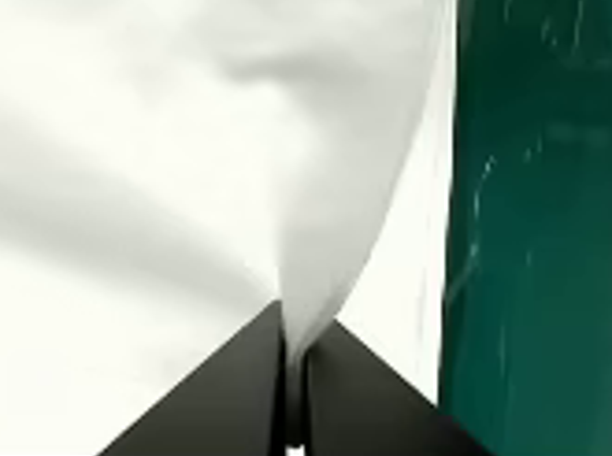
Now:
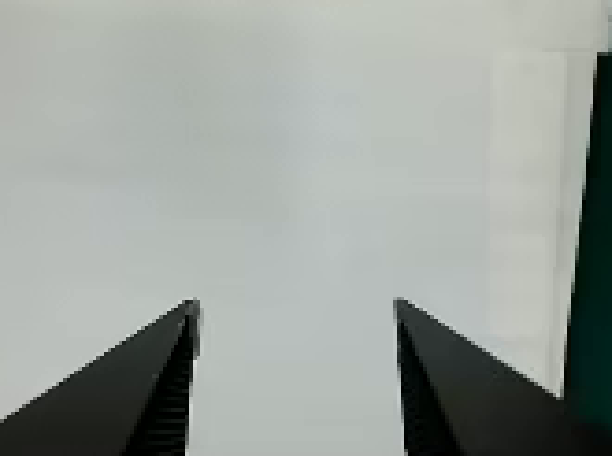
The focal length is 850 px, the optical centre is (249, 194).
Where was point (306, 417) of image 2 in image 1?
out of view
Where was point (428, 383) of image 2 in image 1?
on the gripper
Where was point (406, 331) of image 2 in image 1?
on the gripper
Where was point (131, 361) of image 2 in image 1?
on the gripper
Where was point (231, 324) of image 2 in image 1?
out of view
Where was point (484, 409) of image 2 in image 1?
on the gripper
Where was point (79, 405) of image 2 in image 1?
on the gripper
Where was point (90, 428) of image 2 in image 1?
on the gripper
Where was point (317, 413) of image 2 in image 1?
out of view
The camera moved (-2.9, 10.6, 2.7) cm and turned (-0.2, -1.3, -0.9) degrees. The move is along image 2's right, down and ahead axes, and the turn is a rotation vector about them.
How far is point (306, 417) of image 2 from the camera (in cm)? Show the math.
Same point in image 1: out of view, so can't triangulate
Estimated depth: about 34.0 cm
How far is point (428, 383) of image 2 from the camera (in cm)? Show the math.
Same point in image 1: it moves with the camera, so can't triangulate
Estimated depth: about 13.6 cm
